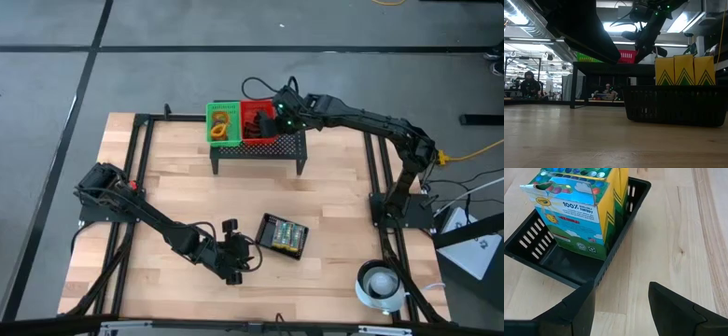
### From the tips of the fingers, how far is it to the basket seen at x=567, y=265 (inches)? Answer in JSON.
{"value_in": 5}

